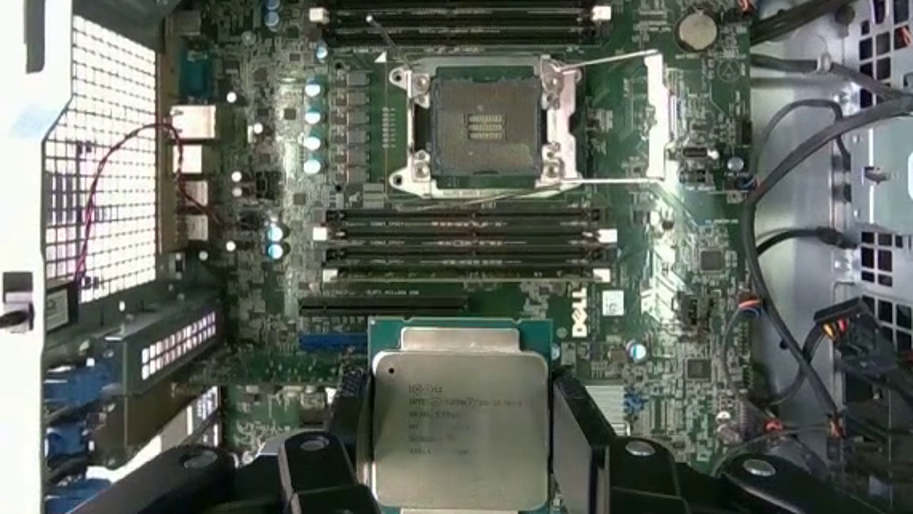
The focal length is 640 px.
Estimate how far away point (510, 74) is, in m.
0.342
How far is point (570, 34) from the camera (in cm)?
33.8
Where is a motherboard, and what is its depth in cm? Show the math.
Pixel: (480, 138)
Edges: (182, 208), (737, 216)
Size in the image = sqrt((737 - 182)^2 + (216 - 208)^2) = 555 px
Physical size ≈ 29.5 cm
Depth = focal length * physical size / size in the image = 640 * 29.5 / 555 = 34.0 cm
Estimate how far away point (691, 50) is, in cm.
33.8
